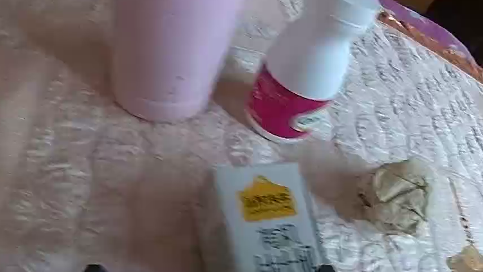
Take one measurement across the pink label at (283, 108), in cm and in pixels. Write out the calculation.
True span ≈ 4.4 cm
Opposite edges: (251, 91), (314, 125)
Apparent span = √((314 − 251)² + (125 − 91)²) = 72 px
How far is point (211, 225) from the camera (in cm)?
16.0
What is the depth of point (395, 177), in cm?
18.2
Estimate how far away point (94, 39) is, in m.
0.237
